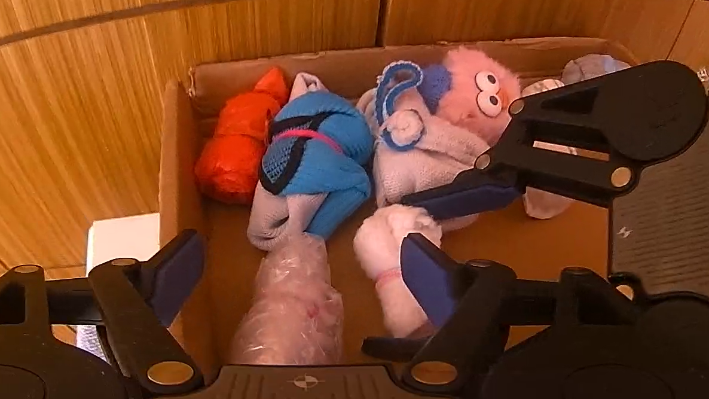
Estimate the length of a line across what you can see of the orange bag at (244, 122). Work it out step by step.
Actual span ≈ 7.3 cm
Edge pixels: (217, 200), (261, 76)
Span in pixels = √((261 − 217)² + (200 − 76)²) = 132 px
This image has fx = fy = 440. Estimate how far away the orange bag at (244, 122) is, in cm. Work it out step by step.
Depth = focal length × actual span ÷ span in pixels = 440 × 7.3 ÷ 132 = 24.3 cm
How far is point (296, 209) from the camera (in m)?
0.205
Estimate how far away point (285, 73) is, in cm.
24.7
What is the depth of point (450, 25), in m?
0.253
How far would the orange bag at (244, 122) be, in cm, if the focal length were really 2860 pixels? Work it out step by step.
Depth = focal length × actual span ÷ span in pixels = 2860 × 7.3 ÷ 132 = 158.2 cm
